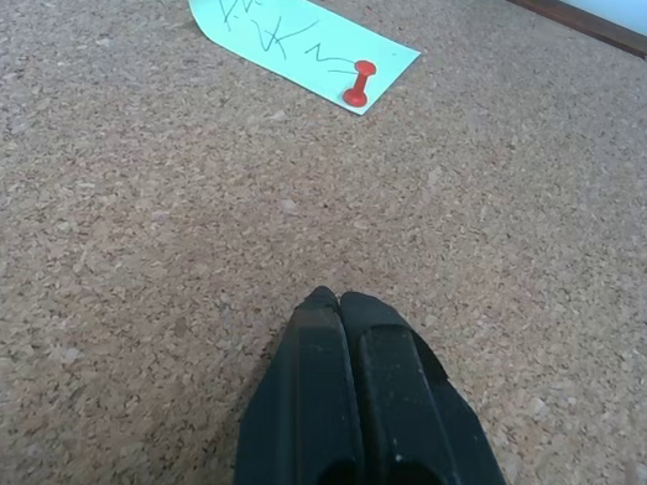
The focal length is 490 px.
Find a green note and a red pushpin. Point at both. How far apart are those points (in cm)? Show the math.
Green note: at (299, 42), depth ~ 17.1 cm
Red pushpin: at (360, 79), depth ~ 15.0 cm
Gap in the image plane ~ 2.9 cm
Depth gap = 17.1 - 15.0 = 2.1 cm
Total distance = sqrt(gap in the image plane**2 + depth gap**2) = sqrt(2.9**2 + 2.1**2) = 3.6 cm
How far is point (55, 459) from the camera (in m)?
0.082
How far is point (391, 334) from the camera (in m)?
0.081
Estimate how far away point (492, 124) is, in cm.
16.3
